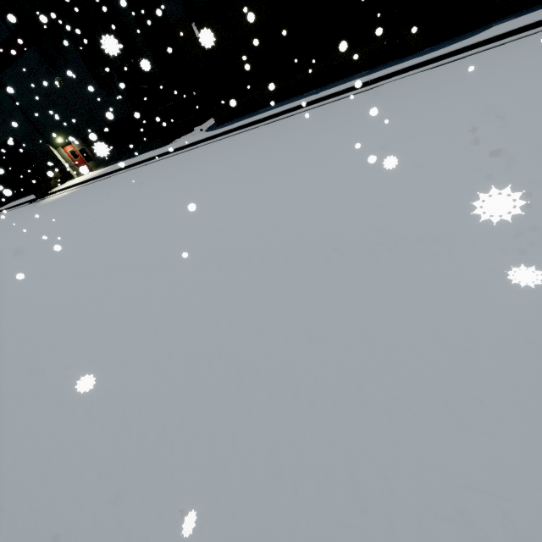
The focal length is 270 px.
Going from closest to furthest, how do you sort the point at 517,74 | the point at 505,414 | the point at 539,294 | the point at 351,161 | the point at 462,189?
the point at 505,414 → the point at 539,294 → the point at 462,189 → the point at 351,161 → the point at 517,74

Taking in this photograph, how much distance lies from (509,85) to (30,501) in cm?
1089

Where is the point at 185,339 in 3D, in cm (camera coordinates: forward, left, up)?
(369, 117, -93)

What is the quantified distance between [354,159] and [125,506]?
267 inches

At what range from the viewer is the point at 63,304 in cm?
592

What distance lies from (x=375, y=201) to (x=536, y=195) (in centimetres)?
196

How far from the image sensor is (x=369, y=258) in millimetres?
3605

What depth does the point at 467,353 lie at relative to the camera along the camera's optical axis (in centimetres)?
232

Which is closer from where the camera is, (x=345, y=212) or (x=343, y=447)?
(x=343, y=447)

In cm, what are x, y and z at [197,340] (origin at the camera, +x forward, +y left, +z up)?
(357, 97, -92)

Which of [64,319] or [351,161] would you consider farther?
[351,161]

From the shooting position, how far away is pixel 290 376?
2.73 meters

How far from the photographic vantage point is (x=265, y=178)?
7387 millimetres

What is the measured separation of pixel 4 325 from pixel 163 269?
418 centimetres

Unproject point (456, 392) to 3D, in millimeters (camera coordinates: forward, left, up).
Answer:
(2133, -1456, -956)

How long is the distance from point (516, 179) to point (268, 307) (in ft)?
12.6

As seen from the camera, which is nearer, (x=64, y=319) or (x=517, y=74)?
(x=64, y=319)

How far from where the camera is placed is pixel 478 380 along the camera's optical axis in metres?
2.13

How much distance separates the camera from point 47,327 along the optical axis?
211 inches

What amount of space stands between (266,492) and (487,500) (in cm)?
145

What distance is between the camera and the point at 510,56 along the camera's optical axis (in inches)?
307

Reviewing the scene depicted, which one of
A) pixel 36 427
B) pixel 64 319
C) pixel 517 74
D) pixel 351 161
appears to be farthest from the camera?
pixel 517 74

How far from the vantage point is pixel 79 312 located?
17.7ft
